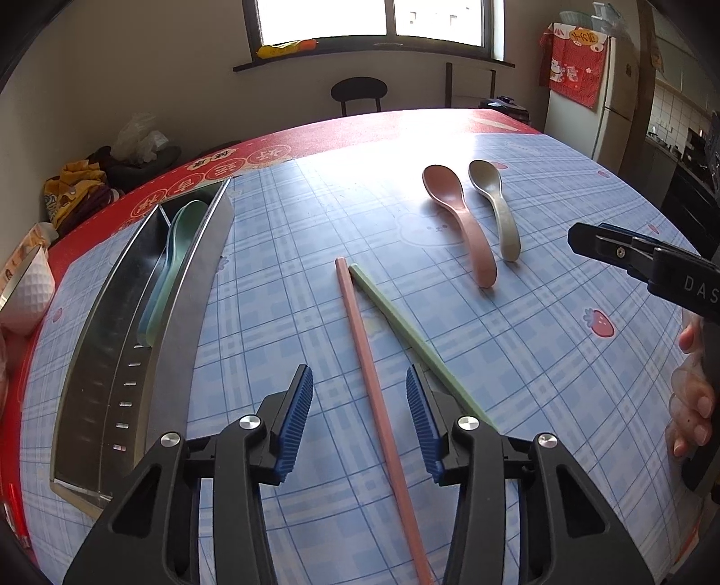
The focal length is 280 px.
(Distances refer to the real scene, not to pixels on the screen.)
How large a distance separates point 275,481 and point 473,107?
1777 millimetres

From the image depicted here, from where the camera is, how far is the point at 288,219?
0.786 feet

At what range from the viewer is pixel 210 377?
143 millimetres

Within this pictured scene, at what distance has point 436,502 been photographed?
9.4 centimetres

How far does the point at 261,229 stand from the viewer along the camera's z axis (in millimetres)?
234

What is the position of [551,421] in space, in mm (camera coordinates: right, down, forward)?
(101, 64, 109)

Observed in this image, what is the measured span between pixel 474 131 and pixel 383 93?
0.832m

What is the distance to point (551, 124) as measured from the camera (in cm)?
120.0

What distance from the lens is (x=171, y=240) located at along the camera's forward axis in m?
0.196

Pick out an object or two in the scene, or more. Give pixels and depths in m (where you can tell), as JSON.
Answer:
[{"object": "grey spoon", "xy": [495, 202], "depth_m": 0.205}, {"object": "green chopstick", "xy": [405, 324], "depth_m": 0.151}, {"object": "metal tray", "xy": [112, 341]}, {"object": "green spoon", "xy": [179, 251], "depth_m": 0.194}, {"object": "pink chopstick", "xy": [364, 355], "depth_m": 0.144}, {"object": "pink spoon", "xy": [458, 216], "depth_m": 0.193}]

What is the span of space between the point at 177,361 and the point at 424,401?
0.127 meters

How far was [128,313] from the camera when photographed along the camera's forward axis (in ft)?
0.564

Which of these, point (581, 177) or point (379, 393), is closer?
point (379, 393)

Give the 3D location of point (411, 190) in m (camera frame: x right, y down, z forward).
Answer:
(0.053, -0.109, 0.259)

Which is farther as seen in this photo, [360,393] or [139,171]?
[139,171]

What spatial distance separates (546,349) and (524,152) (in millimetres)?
375

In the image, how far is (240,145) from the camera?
44.4 centimetres

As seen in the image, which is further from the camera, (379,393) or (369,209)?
(369,209)
